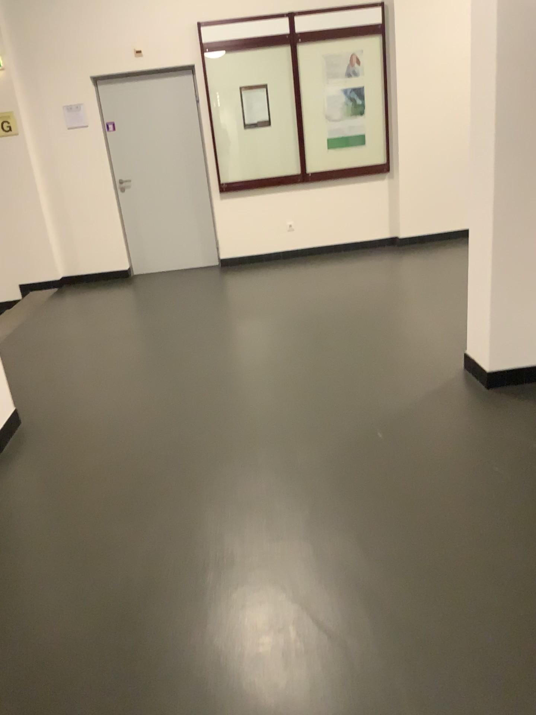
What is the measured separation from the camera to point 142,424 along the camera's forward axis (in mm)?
3111

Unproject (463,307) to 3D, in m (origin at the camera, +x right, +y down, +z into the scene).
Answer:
(1.45, -0.31, 4.38)

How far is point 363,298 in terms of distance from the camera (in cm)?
481

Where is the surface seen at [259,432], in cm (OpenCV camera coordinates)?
(-3, 40, 290)

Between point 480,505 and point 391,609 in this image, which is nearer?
point 391,609

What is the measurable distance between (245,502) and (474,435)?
1080mm

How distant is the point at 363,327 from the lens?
418 cm

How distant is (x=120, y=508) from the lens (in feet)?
7.89

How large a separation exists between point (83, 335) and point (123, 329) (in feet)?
1.00

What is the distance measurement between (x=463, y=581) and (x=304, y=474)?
0.82m

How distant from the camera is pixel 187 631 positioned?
1767 millimetres

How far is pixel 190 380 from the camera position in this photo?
142 inches

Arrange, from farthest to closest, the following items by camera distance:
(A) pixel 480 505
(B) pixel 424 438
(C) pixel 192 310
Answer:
(C) pixel 192 310 → (B) pixel 424 438 → (A) pixel 480 505

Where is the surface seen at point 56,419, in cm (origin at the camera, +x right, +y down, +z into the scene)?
(-116, 38, 327)

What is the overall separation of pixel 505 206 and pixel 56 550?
2.39 m

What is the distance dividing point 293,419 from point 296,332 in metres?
1.29

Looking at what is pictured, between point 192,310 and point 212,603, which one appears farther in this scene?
point 192,310

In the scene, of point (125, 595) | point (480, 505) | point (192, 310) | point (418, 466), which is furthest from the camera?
point (192, 310)

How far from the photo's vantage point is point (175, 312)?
16.3 ft

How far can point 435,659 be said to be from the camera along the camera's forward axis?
5.22 ft

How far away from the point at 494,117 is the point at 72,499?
2458 millimetres

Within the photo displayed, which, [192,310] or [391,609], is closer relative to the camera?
[391,609]

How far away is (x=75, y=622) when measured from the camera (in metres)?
1.85
